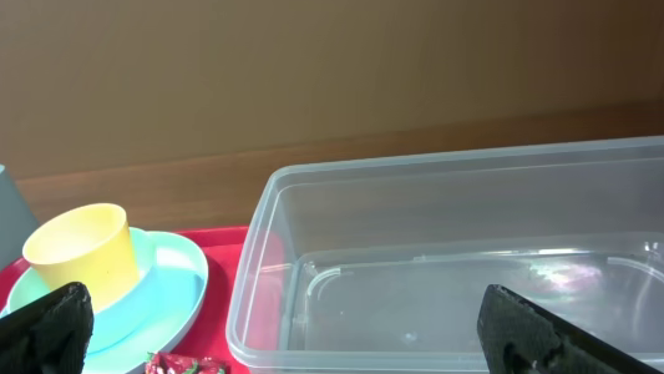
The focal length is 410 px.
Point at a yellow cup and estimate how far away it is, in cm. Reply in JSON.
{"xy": [77, 249], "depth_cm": 31.2}
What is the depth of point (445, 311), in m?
0.303
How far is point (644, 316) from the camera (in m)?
0.274
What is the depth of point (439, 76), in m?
0.568
